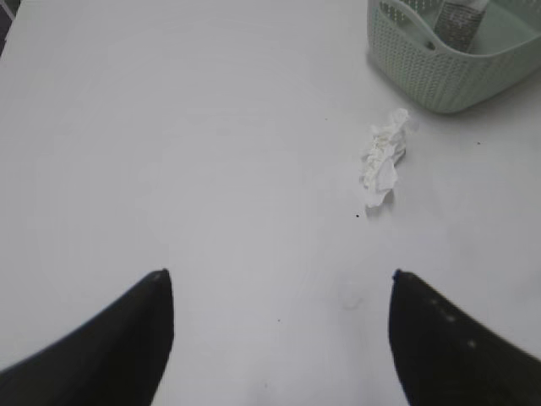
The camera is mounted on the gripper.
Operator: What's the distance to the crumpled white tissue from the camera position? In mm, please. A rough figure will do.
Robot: Around 378 mm.
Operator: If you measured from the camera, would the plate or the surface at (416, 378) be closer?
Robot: No plate in this image.
